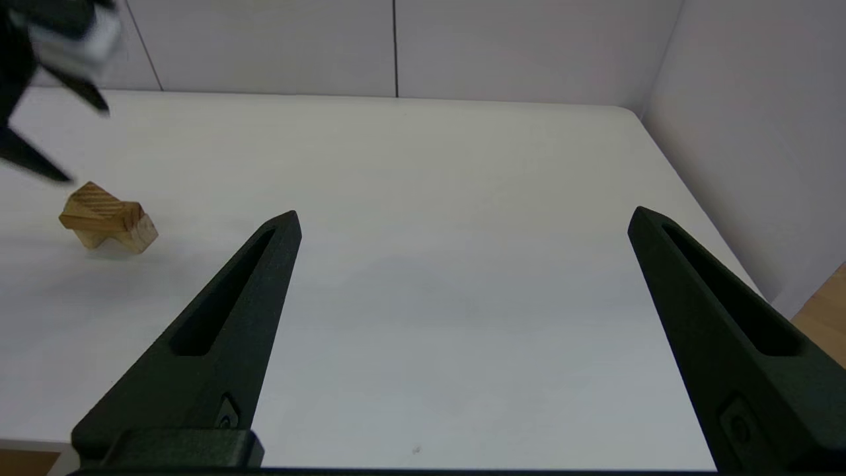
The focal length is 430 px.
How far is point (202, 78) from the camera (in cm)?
66.1
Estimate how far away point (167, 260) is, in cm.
39.9
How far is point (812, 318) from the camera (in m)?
0.389
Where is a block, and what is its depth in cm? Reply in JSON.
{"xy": [106, 219], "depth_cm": 37.5}
